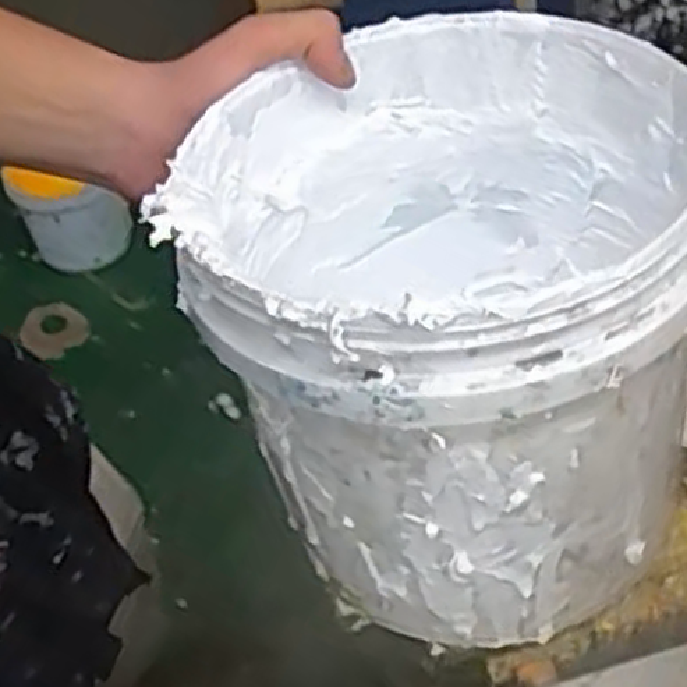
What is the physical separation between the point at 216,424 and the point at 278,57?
4.673ft

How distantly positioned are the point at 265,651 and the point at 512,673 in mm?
1189

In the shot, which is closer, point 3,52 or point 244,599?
point 3,52

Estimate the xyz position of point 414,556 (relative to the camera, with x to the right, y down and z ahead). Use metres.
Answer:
(0.029, 0.085, 0.434)

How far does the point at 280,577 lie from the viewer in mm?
1724

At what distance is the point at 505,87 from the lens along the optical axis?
50.9 cm

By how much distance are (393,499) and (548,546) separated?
0.068 meters

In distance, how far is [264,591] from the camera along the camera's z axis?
1.707 m

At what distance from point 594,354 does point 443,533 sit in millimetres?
104

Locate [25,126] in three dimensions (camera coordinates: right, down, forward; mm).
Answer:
(-139, -96, 488)

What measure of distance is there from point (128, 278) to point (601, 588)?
5.658ft

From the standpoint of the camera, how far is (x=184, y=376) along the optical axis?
6.249 feet

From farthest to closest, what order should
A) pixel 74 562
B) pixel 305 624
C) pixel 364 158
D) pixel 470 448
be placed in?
pixel 305 624
pixel 74 562
pixel 364 158
pixel 470 448

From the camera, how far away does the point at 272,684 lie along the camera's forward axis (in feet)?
5.238

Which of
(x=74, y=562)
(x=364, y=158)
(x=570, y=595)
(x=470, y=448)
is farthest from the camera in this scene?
(x=74, y=562)

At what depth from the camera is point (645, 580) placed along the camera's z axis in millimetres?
513

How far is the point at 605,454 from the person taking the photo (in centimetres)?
40.5

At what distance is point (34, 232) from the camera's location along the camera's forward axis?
6.848 ft

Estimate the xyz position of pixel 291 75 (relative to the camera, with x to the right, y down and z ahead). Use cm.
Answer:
(-2.3, -12.1, 48.8)

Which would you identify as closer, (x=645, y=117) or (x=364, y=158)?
(x=645, y=117)

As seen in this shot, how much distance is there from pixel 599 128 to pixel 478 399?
198 mm

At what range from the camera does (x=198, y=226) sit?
1.284ft

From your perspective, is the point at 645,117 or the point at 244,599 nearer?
the point at 645,117
